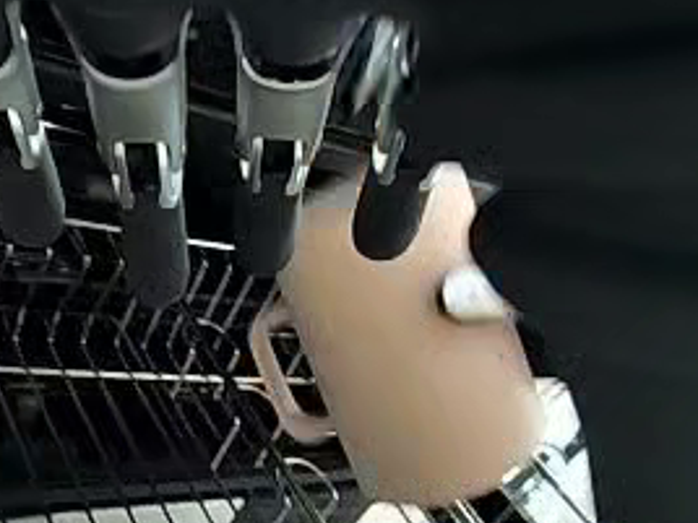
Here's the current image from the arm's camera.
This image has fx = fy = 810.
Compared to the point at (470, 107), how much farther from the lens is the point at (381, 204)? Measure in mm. Around 102 millimetres, I think.
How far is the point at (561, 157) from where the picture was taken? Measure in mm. Estimated at 61 millimetres.
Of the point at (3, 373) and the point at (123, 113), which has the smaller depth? The point at (123, 113) sits closer.
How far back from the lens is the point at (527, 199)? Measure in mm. The point at (527, 199) sits about 67 millimetres away.
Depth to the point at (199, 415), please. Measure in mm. I'd say 491 millimetres.
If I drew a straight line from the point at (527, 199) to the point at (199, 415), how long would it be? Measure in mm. About 448 millimetres apart.
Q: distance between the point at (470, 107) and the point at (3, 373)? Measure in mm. approx 424 millimetres
